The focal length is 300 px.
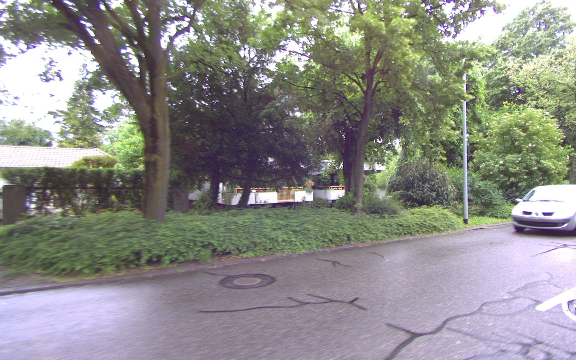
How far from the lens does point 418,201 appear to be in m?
13.4

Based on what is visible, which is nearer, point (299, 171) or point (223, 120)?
point (223, 120)

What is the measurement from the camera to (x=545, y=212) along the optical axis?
32.7ft

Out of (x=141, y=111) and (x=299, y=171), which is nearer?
(x=141, y=111)

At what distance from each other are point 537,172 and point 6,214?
71.8 feet

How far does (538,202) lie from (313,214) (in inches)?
325

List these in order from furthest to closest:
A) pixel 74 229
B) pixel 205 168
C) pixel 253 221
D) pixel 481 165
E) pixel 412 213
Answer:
pixel 481 165, pixel 205 168, pixel 412 213, pixel 253 221, pixel 74 229

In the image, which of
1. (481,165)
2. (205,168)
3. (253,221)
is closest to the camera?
(253,221)

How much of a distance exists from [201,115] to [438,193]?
10395 mm

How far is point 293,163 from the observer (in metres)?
13.3

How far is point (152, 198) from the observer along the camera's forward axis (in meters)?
6.69

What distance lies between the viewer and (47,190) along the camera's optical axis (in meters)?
8.78

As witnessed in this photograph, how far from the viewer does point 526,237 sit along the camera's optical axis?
29.0 ft

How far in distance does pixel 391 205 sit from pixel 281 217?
4.57m

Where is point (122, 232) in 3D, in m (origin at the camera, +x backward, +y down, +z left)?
(-5.95, 0.97, 3.38)

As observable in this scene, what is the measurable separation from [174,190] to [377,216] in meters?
7.44

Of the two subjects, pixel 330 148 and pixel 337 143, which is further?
pixel 330 148

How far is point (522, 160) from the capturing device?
1536 cm

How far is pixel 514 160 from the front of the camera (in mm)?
15632

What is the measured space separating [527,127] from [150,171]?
1745cm

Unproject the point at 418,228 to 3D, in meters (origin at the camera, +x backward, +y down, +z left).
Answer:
(-10.25, 1.54, -4.46)

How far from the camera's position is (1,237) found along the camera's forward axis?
5.93 m

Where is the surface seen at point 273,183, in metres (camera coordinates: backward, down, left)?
(-18.39, 0.07, 1.05)
